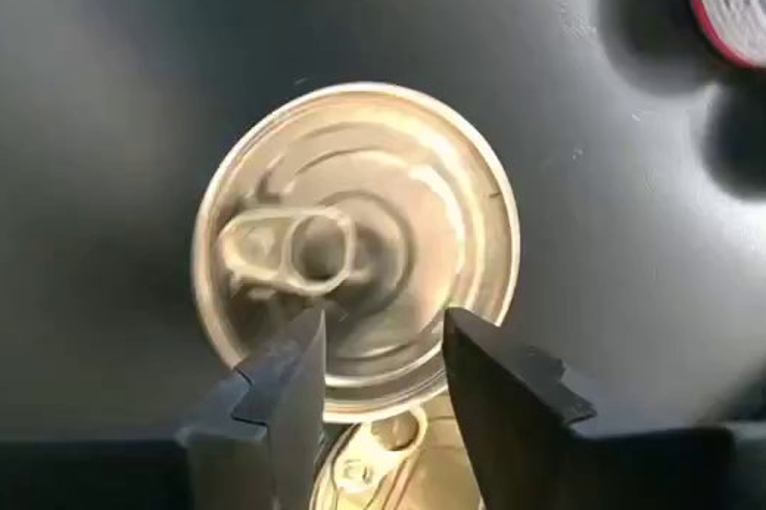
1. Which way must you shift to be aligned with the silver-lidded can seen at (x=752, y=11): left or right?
right
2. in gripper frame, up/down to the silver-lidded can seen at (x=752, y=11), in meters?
0.076 meters up
